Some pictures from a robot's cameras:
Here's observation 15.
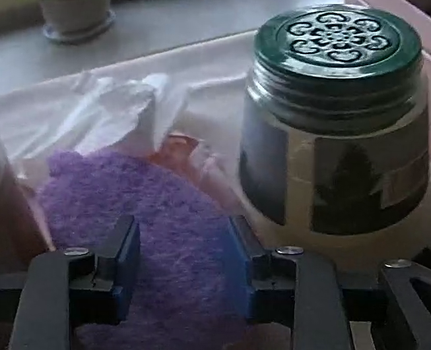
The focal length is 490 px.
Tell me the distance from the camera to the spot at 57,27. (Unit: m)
That's 1.75m.
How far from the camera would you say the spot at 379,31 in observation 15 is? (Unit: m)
0.18m or so.
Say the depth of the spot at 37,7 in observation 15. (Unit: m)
About 1.96m from the camera.
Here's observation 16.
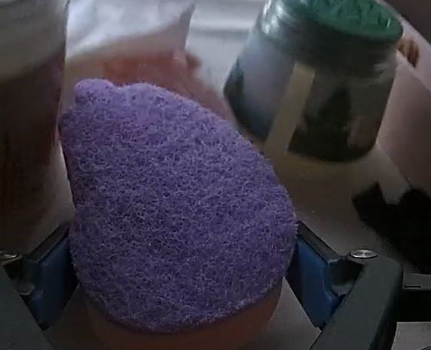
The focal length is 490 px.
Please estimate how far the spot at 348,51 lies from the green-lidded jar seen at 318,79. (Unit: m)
Straight line: 0.02m.
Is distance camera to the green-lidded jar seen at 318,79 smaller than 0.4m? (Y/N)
Y
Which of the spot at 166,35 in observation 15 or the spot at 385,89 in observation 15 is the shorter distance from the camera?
That would be the spot at 385,89 in observation 15.
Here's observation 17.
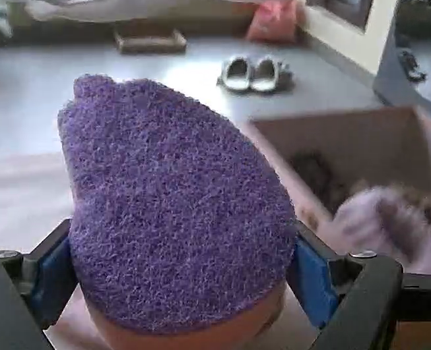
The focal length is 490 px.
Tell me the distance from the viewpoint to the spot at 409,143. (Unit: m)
That's 0.50m.
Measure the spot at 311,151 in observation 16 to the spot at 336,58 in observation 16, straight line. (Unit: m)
About 0.05m, straight-line.
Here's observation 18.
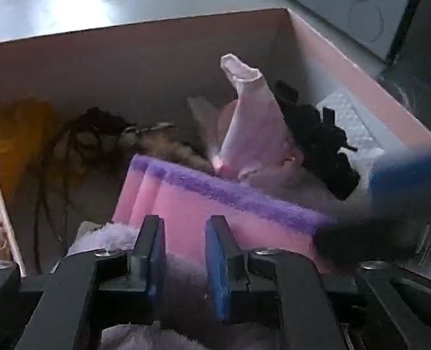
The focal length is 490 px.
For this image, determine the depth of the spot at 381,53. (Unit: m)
It's 1.58m away.
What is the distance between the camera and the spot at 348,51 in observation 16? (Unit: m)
Roughly 0.21m from the viewpoint.
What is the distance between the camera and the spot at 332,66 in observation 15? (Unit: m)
The camera is 0.17m from the spot at 332,66 in observation 15.
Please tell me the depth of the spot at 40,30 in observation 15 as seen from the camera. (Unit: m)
It's about 1.91m away.
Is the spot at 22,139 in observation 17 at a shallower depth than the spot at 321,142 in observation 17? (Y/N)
N
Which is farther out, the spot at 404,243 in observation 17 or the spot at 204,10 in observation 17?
The spot at 204,10 in observation 17 sits farther back.
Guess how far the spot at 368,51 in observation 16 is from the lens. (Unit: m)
Maybe 0.22m.
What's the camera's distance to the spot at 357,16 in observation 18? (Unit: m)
About 1.60m.
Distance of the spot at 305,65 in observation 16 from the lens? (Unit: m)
About 0.22m from the camera.
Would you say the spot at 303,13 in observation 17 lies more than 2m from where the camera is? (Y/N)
Y
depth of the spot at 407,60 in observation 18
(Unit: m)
About 1.56m from the camera.
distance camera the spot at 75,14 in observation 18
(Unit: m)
About 1.45m from the camera.
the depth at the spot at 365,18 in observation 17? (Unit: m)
Roughly 2.12m from the viewpoint.
